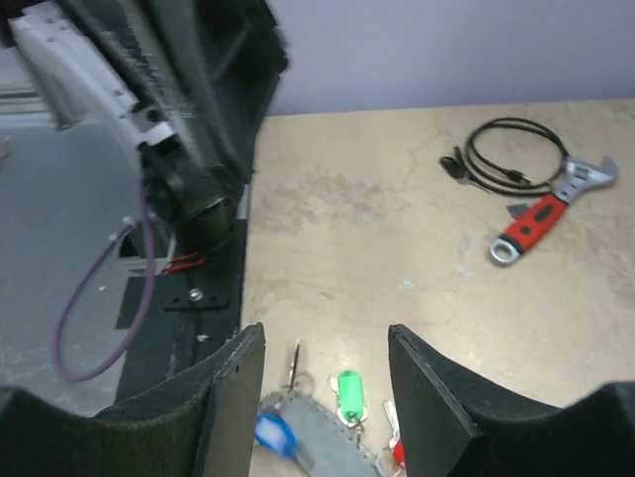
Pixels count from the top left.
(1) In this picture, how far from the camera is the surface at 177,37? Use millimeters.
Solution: The depth is 135 mm.
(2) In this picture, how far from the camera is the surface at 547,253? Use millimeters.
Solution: The depth is 493 mm.
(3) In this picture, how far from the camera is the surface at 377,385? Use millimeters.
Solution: The depth is 405 mm.
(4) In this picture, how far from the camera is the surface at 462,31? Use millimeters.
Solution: The depth is 631 mm.
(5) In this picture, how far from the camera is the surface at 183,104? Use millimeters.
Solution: The depth is 133 mm.
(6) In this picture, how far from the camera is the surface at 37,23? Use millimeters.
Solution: The depth is 430 mm.
